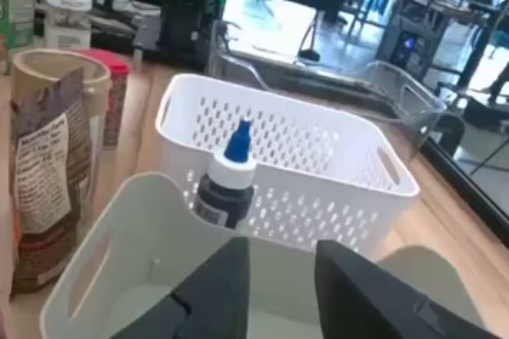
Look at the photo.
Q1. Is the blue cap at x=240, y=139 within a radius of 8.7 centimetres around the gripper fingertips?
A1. no

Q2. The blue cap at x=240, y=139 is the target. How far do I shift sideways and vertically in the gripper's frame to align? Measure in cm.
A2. left: 1.5 centimetres; down: 2.1 centimetres

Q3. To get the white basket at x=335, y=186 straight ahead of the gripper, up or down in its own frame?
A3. down

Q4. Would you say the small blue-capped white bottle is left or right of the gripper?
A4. left

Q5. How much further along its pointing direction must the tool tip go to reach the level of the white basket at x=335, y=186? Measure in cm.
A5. 19.4 centimetres

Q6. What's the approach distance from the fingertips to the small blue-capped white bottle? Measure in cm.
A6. 16.4 centimetres

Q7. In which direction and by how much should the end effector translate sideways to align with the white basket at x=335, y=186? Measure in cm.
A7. right: 4.8 centimetres

